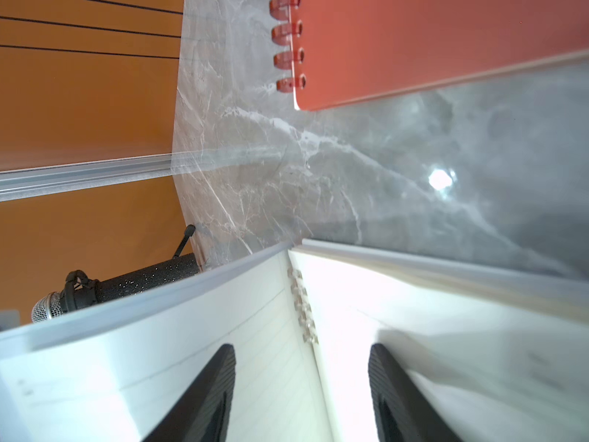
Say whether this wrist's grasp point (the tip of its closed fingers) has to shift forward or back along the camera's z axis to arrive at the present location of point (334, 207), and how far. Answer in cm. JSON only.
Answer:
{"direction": "forward", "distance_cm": 2.9}

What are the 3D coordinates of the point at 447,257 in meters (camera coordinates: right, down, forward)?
(0.051, 0.011, 0.081)

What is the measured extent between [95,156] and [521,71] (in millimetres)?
718

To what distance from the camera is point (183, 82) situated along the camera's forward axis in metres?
0.328

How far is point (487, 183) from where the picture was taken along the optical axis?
0.218 ft

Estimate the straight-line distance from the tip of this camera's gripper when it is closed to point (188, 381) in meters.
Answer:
0.051

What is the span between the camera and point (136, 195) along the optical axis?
63.3 cm

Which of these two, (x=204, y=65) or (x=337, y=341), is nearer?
(x=337, y=341)

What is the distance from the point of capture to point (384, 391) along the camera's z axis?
0.261 ft

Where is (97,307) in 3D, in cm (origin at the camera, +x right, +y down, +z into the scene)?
(-8.0, 3.3, 10.4)

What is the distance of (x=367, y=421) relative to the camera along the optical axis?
12.5 cm

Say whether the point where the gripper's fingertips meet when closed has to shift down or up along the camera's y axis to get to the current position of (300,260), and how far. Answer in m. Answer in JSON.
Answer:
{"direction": "up", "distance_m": 0.029}

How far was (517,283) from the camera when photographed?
0.207ft

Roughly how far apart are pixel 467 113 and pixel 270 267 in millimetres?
105

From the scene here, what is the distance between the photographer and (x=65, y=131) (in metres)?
0.459

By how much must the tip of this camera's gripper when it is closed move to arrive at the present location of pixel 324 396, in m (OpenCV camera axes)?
(0.016, 0.055, 0.063)

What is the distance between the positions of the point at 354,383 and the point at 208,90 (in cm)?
26.1

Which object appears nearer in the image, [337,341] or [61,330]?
[61,330]

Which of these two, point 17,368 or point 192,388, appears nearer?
point 192,388

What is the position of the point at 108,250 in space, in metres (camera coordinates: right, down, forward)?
(-0.433, 0.064, 0.593)

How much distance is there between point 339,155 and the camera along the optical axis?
11.3 cm

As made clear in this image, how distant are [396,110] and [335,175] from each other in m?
0.041

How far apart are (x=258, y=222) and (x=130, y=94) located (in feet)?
1.225

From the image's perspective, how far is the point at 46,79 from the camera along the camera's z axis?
1.143 feet

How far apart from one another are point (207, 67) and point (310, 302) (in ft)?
0.735

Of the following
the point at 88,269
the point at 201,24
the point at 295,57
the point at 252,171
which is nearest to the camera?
the point at 295,57

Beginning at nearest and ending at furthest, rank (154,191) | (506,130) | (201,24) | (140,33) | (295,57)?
(506,130) → (295,57) → (201,24) → (140,33) → (154,191)
